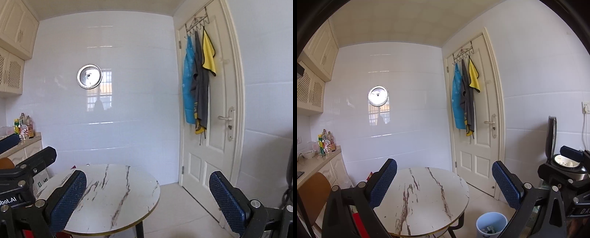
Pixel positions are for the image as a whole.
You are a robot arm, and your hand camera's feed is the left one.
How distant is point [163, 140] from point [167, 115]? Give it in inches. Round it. Just about 12 inches.
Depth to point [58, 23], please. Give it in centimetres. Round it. 133 centimetres.
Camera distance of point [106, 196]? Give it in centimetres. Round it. 49 centimetres or so.
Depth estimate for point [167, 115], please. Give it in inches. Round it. About 68 inches.
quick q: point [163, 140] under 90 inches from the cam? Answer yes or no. Yes
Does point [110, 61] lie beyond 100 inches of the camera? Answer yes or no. No
